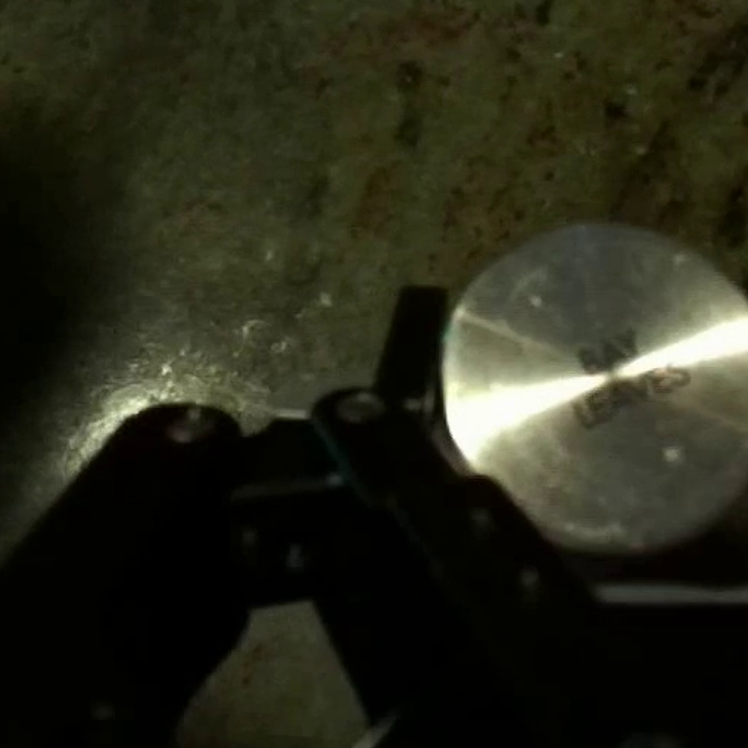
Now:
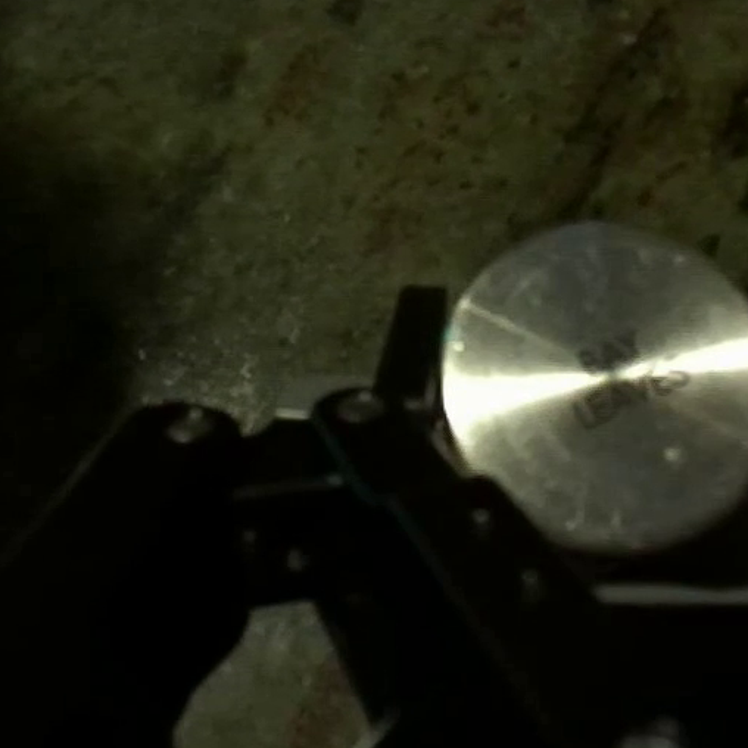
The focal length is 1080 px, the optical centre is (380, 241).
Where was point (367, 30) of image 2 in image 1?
[427, 151]
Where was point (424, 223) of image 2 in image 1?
hidden
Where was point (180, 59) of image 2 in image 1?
[274, 183]
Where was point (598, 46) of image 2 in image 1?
[617, 157]
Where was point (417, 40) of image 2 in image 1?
[469, 158]
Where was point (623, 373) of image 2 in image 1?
moved
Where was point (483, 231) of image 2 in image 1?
hidden
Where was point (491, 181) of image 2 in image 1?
hidden
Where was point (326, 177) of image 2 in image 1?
[404, 280]
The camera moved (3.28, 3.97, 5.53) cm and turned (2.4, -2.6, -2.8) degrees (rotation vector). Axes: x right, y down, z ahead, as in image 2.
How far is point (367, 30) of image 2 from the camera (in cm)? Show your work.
Same point in image 1: (427, 151)
Lens distortion: small
Corrected for the turn = (427, 151) rotated by (-2.4, 2.6, 2.8) degrees = (479, 200)
Disparity in y = 200 - 30 = 170 px
Pixels from centre = 200 - 241 = -41 px
Depth = (focal length * move down - pixels from centre * move ahead) / disparity = (1080 * 3.97 - (-41) * 5.53) / 170 = (4287.6 - (-226.73)) / 170 = 4514.33 / 170 = 26.6 cm
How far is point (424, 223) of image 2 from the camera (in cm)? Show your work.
Same point in image 1: hidden, so can't triangulate
Estimated depth: about 24.7 cm
